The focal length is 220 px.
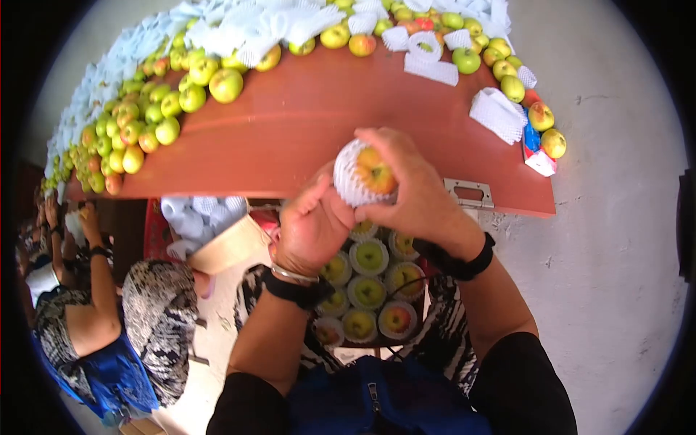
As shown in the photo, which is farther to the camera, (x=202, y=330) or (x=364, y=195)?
(x=202, y=330)

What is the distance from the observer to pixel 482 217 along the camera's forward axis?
0.76 m

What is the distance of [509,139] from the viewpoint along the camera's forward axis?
14.43 inches

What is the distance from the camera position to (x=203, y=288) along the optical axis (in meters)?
0.65

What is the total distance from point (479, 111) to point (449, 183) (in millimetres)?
175

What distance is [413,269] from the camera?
0.47 metres

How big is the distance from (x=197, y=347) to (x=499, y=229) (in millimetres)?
1262

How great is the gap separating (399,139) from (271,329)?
255 millimetres

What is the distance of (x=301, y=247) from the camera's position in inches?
9.02

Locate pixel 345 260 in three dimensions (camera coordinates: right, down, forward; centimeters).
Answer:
(-2.0, 7.5, 47.3)

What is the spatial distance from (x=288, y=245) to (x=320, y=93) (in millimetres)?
345

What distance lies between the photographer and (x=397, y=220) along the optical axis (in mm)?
215

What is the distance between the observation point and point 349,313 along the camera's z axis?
1.509 ft

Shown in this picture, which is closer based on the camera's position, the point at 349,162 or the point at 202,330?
the point at 349,162

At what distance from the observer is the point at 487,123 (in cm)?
36.6

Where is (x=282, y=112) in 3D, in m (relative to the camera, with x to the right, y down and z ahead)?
(-0.148, -0.232, 0.401)

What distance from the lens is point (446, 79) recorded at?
14.86 inches

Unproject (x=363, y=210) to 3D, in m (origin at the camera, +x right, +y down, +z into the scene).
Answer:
(0.009, -0.015, 0.234)

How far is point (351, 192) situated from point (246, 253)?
505mm

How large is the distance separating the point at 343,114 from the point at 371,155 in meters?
0.24
